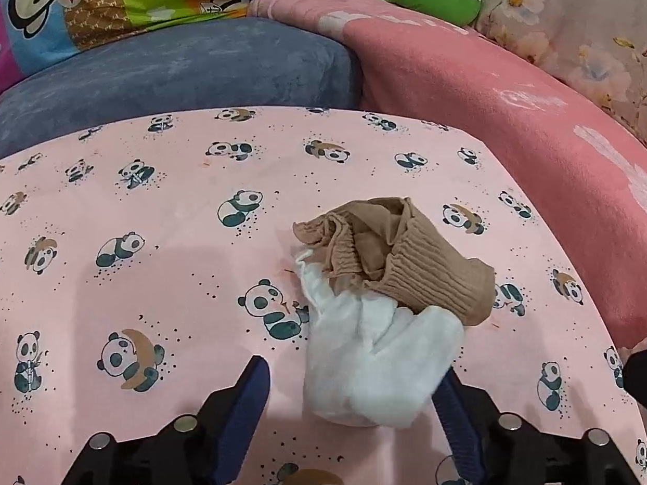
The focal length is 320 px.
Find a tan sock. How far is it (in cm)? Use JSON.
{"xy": [406, 254], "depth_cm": 12.9}
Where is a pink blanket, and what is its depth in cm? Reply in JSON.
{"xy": [526, 145], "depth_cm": 33.3}
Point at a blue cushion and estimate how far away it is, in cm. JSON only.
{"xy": [177, 78], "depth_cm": 33.6}
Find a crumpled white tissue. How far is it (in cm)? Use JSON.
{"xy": [375, 364], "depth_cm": 10.9}
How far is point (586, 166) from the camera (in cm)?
29.0
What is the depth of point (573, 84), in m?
0.666
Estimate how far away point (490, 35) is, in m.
0.779
